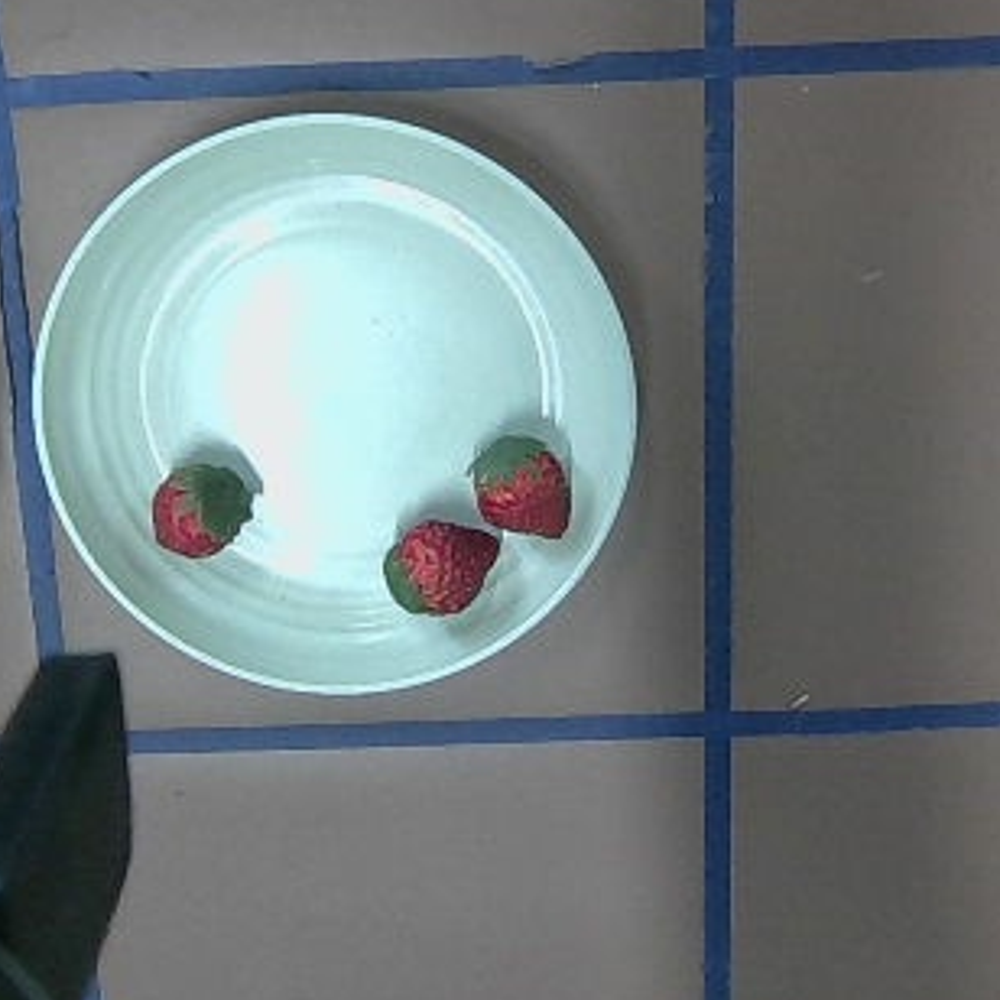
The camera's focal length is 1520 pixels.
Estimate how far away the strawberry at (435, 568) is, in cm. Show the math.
True span ≈ 3.1 cm
Edges: (413, 612), (456, 527)
Span in pixels = √((456 − 413)² + (612 − 527)²) = 95 px
Distance from the camera = focal length × true span ÷ span in pixels = 1520 × 3.1 ÷ 95 = 49.6 cm
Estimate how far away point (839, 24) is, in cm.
48.8
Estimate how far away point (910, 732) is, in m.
0.545
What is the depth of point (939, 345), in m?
0.512
